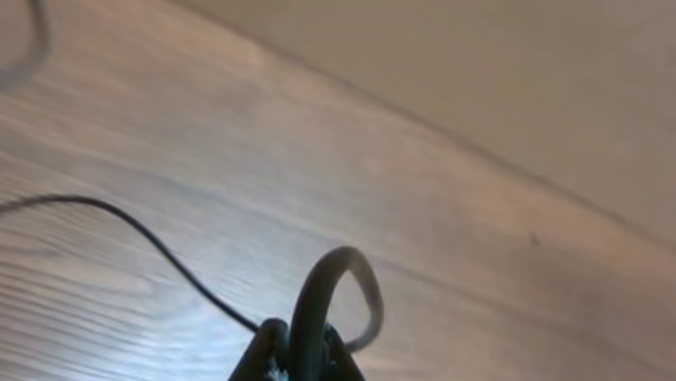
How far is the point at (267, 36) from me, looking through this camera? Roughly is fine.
Depth: 53 centimeters.
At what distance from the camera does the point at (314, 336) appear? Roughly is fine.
About 8 centimeters from the camera.
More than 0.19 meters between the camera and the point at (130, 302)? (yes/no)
yes
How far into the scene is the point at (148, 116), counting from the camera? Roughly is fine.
About 47 centimeters from the camera.
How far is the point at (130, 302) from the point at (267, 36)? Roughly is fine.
They're about 28 centimeters apart.
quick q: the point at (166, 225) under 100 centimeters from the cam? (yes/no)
yes
